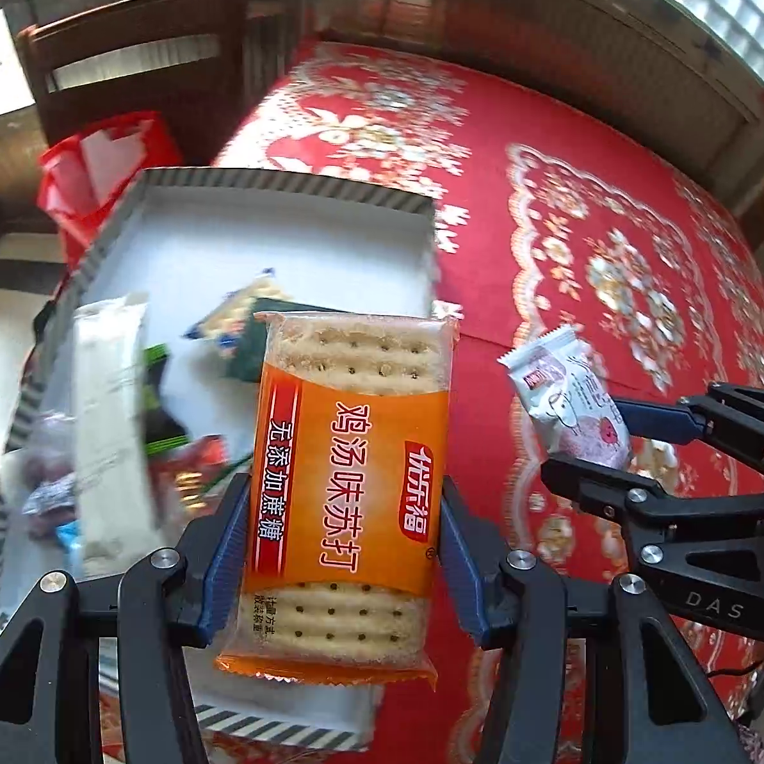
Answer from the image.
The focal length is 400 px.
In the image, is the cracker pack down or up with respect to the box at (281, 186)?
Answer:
down
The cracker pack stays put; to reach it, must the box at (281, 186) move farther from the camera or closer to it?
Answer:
closer
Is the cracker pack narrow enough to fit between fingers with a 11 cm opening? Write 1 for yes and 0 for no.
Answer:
1
